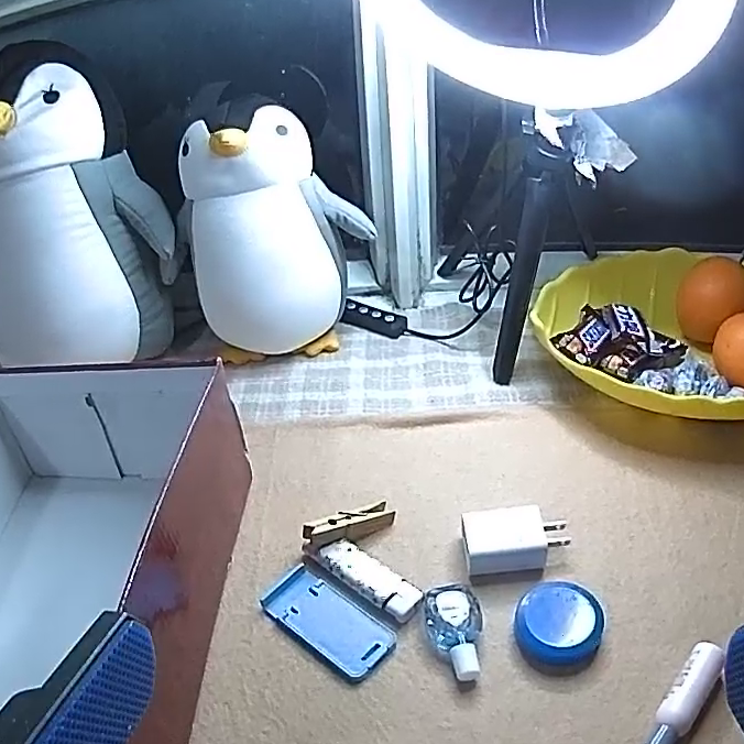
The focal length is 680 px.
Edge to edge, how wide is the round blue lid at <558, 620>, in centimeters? 4.9 cm
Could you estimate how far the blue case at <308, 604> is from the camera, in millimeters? 380 mm
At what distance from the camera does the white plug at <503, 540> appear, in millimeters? 391 mm
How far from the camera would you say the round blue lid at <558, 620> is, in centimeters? 35.9 cm
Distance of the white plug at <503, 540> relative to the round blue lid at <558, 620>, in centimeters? 5.8 cm
